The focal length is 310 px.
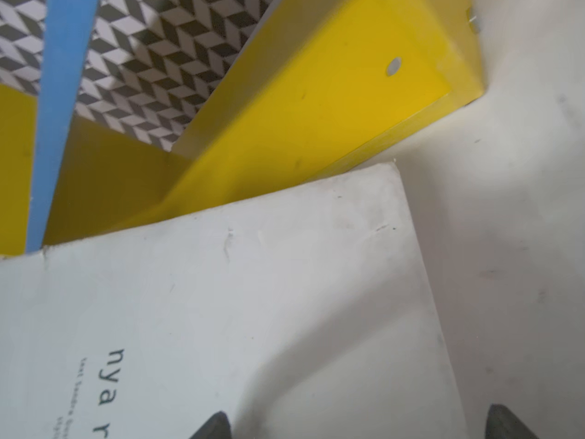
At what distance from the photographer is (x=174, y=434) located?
10.6 cm

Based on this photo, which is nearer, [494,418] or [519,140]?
[494,418]

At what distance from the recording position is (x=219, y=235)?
0.14 metres

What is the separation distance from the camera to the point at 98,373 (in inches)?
4.93

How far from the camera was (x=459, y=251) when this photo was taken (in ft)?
0.43

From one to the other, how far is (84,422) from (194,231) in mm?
77

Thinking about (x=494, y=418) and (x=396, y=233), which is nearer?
(x=494, y=418)

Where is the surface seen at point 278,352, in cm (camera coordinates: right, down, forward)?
(-0.4, 4.4, 10.8)

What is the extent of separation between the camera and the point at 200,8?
0.35 m

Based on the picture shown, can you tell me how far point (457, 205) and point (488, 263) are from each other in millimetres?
29

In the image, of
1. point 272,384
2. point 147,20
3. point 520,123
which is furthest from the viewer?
point 147,20

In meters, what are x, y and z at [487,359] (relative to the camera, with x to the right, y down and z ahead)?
(0.077, 0.051, 0.110)

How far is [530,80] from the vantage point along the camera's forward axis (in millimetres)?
126

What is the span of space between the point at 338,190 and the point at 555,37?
107 millimetres

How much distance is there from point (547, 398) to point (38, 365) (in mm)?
195

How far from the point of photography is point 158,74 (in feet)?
1.41

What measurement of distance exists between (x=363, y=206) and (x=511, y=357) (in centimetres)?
7.7

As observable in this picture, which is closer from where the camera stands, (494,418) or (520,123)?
(494,418)

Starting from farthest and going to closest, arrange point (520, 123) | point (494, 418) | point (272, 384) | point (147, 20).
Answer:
point (147, 20), point (520, 123), point (272, 384), point (494, 418)

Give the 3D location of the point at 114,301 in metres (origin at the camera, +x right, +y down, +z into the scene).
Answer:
(-0.075, 0.033, 0.139)

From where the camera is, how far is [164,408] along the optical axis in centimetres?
11.1

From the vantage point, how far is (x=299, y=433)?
0.307 feet

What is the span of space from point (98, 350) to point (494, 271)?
0.16 m
